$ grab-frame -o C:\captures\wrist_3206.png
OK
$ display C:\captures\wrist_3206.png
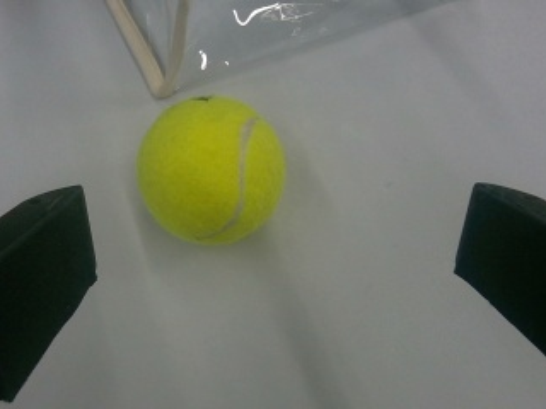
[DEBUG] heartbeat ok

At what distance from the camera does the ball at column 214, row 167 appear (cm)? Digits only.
13.9
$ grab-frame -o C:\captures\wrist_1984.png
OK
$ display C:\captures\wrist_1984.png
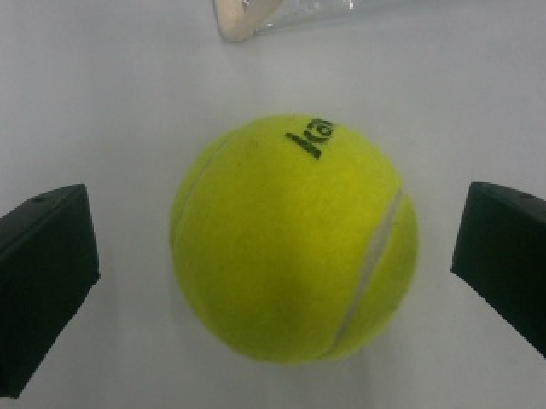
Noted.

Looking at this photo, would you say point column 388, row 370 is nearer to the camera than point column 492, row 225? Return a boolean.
False
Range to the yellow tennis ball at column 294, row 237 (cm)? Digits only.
7.5
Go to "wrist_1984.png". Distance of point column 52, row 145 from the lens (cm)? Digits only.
13.5
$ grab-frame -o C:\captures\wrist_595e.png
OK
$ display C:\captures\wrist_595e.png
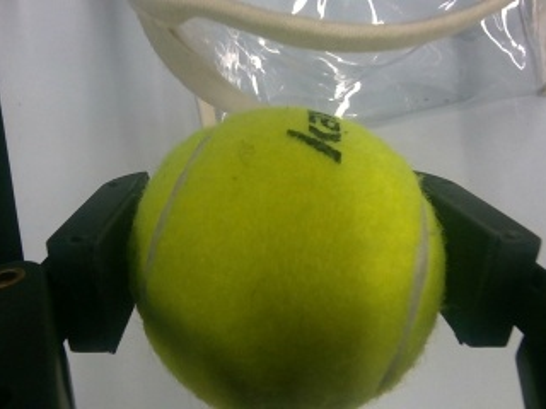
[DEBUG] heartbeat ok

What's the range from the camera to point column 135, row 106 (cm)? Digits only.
26.4
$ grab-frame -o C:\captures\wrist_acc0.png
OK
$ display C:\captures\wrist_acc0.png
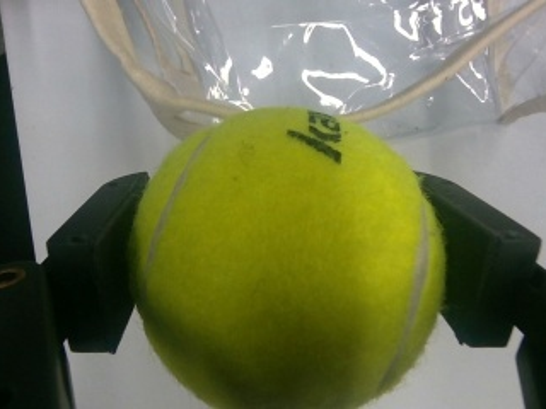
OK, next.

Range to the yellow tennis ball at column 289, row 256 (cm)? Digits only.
6.4
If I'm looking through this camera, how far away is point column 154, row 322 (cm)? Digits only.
7.2
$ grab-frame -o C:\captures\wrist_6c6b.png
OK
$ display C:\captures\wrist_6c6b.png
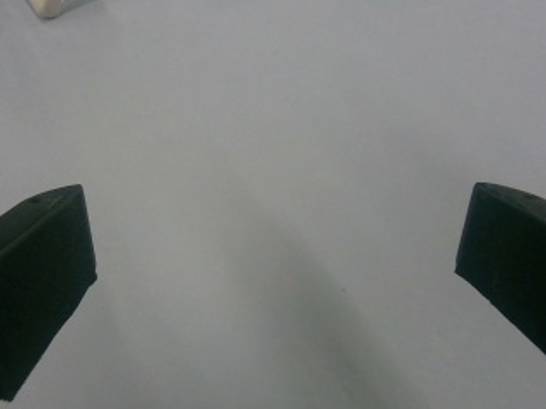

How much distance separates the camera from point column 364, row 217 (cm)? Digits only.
17.2
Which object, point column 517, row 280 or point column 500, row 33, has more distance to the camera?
point column 500, row 33
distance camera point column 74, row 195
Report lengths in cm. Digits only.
7.9
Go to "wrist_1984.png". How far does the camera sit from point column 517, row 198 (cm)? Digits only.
8.0
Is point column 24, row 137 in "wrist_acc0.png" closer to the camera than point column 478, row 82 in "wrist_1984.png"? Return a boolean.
False
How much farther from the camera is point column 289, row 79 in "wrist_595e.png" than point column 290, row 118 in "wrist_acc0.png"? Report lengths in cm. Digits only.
18.7
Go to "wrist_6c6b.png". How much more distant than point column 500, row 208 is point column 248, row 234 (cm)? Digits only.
8.6
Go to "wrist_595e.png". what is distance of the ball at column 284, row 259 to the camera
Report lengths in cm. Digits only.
6.4
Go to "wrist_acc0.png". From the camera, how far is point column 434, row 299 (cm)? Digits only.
7.6
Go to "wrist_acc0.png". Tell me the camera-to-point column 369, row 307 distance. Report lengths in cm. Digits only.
6.4
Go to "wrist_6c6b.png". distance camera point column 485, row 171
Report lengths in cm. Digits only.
18.3
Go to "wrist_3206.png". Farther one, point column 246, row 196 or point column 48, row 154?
point column 48, row 154
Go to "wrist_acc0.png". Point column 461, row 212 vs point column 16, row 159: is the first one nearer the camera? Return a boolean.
True
